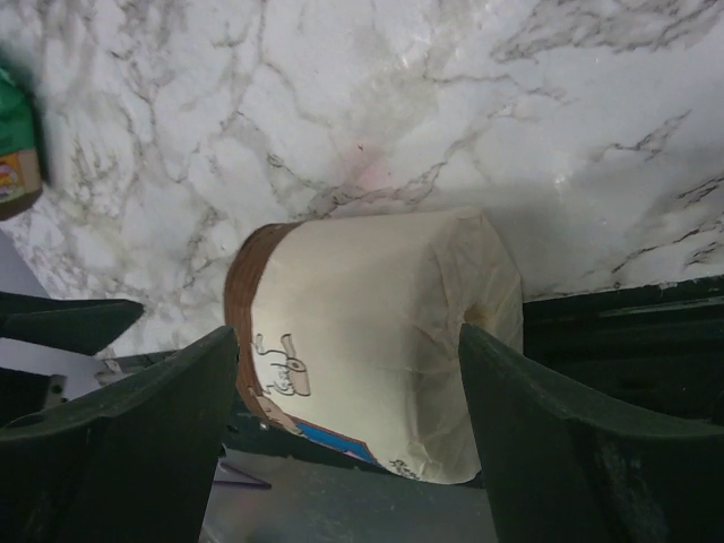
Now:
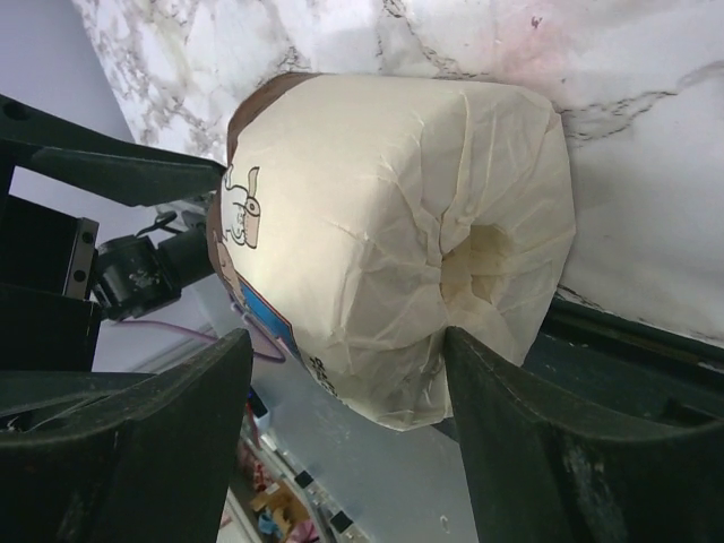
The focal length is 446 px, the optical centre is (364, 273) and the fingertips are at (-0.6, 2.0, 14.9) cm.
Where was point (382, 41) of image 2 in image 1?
[274, 184]
